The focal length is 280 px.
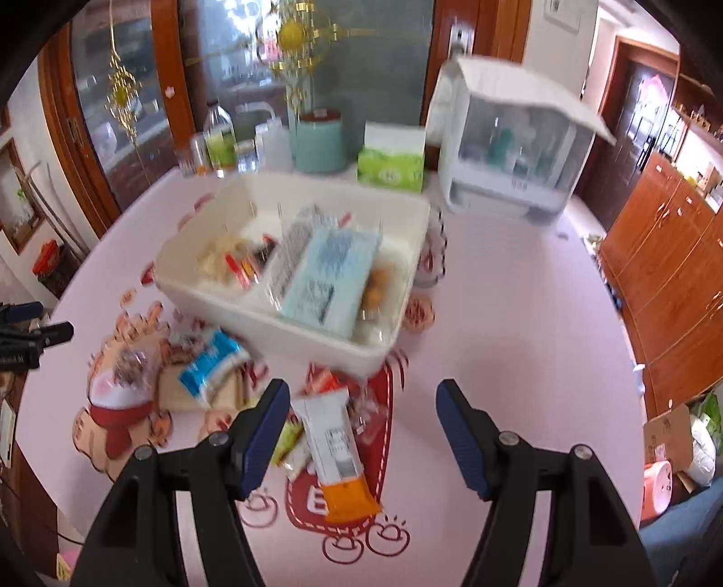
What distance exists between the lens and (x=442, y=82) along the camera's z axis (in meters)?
0.36

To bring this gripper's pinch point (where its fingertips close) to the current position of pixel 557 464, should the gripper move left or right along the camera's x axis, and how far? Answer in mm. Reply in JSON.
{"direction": "right", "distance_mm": 61}

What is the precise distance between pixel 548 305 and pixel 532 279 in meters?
0.05

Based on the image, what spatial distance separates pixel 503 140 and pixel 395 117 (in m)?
0.28

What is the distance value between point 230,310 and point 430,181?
19.26 inches

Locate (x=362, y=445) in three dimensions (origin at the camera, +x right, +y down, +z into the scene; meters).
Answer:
(0.000, 0.133, 0.251)

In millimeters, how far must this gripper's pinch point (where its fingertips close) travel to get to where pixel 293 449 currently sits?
149

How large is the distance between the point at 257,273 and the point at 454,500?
355mm

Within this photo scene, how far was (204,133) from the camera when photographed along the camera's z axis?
0.48 meters

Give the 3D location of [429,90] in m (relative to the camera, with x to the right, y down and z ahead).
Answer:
(0.140, -0.463, 0.430)

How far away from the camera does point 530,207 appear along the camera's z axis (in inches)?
16.27

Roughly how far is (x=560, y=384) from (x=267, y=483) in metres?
0.37

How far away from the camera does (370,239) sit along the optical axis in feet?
1.02

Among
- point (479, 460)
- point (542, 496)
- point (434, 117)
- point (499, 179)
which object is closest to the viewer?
point (479, 460)

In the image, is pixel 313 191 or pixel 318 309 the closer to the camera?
pixel 318 309

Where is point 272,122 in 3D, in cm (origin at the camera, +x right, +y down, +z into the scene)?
(-18.8, -39.3, 45.4)

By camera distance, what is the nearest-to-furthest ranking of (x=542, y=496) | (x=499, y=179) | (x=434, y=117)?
(x=542, y=496)
(x=499, y=179)
(x=434, y=117)

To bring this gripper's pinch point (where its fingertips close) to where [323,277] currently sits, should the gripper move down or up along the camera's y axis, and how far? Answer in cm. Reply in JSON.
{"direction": "up", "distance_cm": 7.1}

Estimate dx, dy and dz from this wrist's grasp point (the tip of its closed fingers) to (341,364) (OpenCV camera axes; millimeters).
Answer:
(-21, 15, 133)

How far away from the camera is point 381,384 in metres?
0.29

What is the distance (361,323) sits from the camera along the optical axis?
0.993ft

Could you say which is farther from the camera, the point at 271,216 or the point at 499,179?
the point at 271,216

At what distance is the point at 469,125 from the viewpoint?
332 mm

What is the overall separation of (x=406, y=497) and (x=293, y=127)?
73.0cm

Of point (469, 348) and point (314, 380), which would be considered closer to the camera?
point (314, 380)

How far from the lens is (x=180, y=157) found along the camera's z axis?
20.67 inches

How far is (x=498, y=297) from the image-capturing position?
14.37 inches
